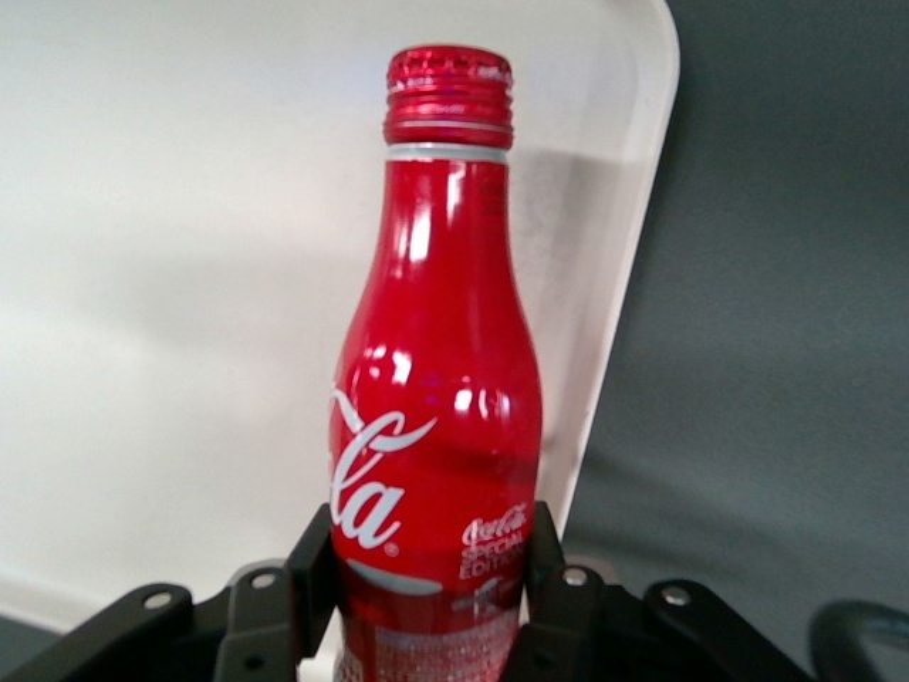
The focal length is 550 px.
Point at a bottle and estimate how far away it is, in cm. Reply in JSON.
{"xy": [436, 405], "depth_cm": 9.8}
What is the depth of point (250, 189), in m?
0.202
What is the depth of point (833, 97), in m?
0.172
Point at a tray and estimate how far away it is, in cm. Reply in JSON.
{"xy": [193, 152], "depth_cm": 20.4}
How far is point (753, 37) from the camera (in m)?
0.173
